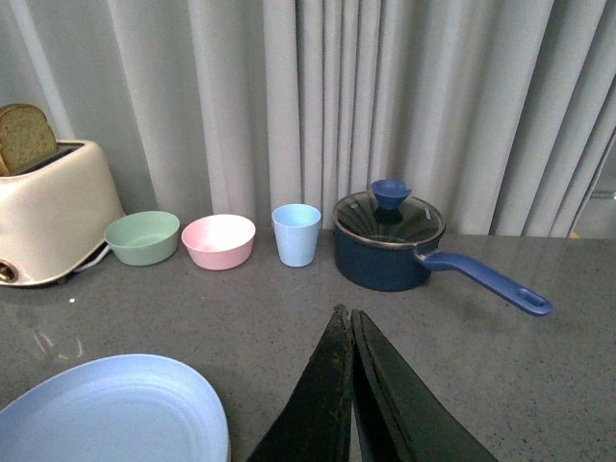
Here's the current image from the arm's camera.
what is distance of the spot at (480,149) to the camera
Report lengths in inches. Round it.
24
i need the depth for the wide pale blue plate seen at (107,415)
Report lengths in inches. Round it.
15
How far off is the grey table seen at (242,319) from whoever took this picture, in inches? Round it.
20
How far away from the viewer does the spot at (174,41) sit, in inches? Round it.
23
